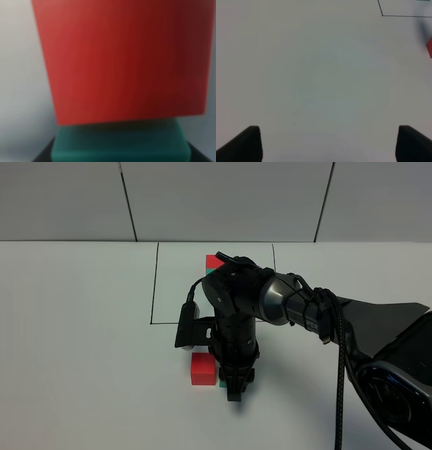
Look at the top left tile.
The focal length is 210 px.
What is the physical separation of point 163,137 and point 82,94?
0.034m

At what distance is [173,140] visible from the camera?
0.074m

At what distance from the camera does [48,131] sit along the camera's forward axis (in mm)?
103

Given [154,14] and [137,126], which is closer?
[154,14]

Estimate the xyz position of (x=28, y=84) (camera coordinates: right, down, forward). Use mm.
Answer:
(-35, 2, 91)

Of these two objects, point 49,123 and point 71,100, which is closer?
point 71,100

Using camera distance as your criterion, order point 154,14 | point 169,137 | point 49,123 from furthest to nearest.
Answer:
point 49,123 > point 169,137 > point 154,14

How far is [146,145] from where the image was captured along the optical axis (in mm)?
72

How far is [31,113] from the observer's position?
0.098 m

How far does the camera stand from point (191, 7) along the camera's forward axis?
0.053 meters

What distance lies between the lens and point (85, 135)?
0.076 meters

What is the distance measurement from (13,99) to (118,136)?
2.01 inches

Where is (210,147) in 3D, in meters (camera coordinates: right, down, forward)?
(0.052, 0.034, 0.110)

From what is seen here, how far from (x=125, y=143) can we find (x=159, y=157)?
0.039 feet

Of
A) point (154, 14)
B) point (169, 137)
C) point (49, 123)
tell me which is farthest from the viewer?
point (49, 123)

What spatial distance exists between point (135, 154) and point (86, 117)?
22 millimetres

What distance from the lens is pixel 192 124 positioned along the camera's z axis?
0.104 meters

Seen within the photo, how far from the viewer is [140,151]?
0.233ft

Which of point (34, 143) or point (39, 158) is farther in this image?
point (34, 143)

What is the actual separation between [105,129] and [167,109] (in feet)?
0.084

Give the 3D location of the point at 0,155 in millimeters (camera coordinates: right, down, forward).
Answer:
(-54, 37, 108)

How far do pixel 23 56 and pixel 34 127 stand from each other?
1.43 inches

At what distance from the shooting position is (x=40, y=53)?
86 millimetres
